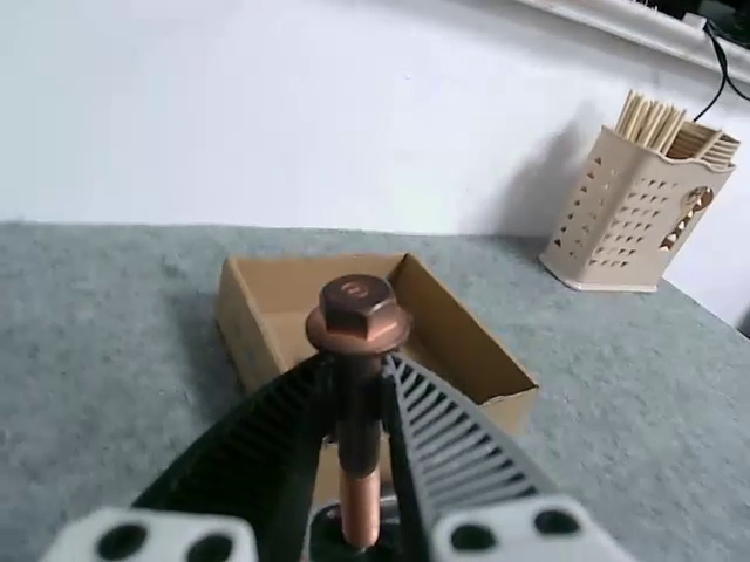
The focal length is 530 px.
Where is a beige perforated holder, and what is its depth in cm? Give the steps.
Position in the image: (639, 210)
Edges: (597, 289), (664, 156)
Size in pixels = √((664 − 597)² + (289 − 156)²) = 149 px
True size ≈ 15.3 cm
Depth = focal length × true size / size in pixels = 530 × 15.3 / 149 = 54.4 cm
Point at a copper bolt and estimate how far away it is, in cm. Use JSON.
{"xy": [358, 314], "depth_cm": 11.1}
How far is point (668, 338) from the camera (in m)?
0.529
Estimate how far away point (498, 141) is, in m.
0.559
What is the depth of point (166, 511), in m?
0.080
